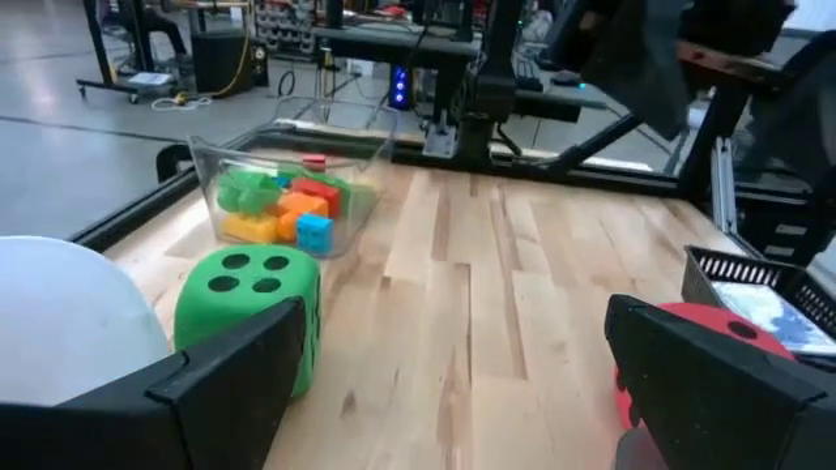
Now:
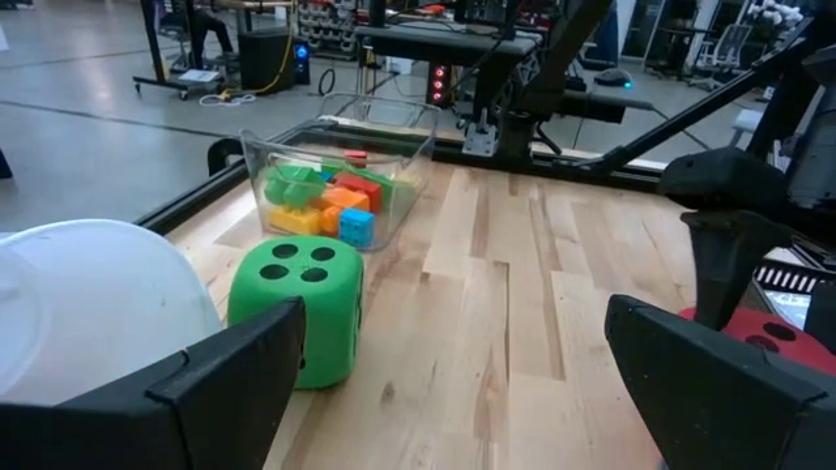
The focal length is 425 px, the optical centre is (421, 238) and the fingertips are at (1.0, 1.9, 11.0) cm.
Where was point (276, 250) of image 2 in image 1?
[226, 260]
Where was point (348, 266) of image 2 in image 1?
[303, 275]
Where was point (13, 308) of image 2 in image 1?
out of view
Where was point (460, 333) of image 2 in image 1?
[422, 338]
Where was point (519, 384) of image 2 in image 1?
[481, 386]
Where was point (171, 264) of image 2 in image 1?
[112, 281]
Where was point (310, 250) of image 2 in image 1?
[262, 259]
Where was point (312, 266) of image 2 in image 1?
[265, 277]
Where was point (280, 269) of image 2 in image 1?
[230, 281]
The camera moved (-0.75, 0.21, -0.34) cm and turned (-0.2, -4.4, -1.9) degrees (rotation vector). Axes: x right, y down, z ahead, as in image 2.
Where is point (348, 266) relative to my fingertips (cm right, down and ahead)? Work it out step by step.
Same point in image 1: (303, 275)
Lens distortion: small
Corrected for the turn = (303, 275) rotated by (0.2, 4.4, 1.9) degrees = (336, 270)
Disparity in x = 336 - 348 = -12 px
Pixels from centre = 336 - 421 = -85 px
Depth = (focal length * move right - pixels from centre * move ahead) / disparity = (425 * (-0.75) - (-85) * (-0.34)) / (-12) = (-318.75 - 28.9) / (-12) = -347.65 / (-12) = 29.0 cm
Right of the camera = (x - centre x) * depth / focal length = (348 - 421) * 29.0 / 425 = -5.0 cm
Down from the camera = (y - centre y) * depth / focal length = (266 - 238) * 29.0 / 425 = 1.9 cm
From the fingertips = (right, down, depth) - fingertips = (-5.0, 1.9, 29.0) - (1.0, 1.9, 11.0) = (-6.0, 0.0, 18.0) cm
Is that point where the fingertips would close? no
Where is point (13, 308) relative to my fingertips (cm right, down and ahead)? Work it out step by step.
Same point in image 1: out of view, so can't triangulate
Depth by eye ~ 17.7 cm
Right of the camera ~ -17.2 cm
Down from the camera ~ 3.0 cm
From the fingertips = (right, down, depth) - fingertips = (-17.2, 3.0, 17.7) - (1.0, 1.9, 11.0) = (-18.2, 1.1, 6.7) cm
Is that point where the fingertips would close? no
